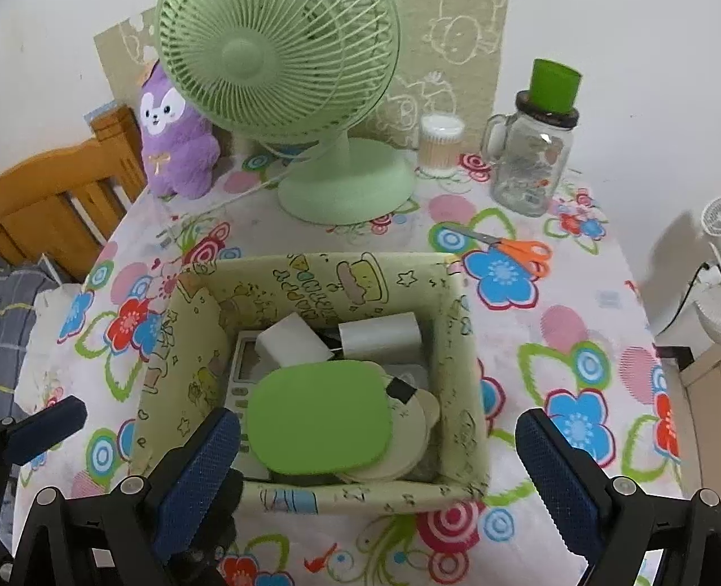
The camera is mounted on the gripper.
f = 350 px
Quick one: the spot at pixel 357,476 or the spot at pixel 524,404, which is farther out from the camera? The spot at pixel 524,404
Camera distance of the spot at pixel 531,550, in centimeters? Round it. About 18 centimeters
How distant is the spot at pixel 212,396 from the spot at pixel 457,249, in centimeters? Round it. About 28 centimeters
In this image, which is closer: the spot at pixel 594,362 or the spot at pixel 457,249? The spot at pixel 594,362
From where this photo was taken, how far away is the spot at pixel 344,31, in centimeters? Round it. About 18 centimeters
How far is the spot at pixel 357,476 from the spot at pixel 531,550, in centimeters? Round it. About 15 centimeters
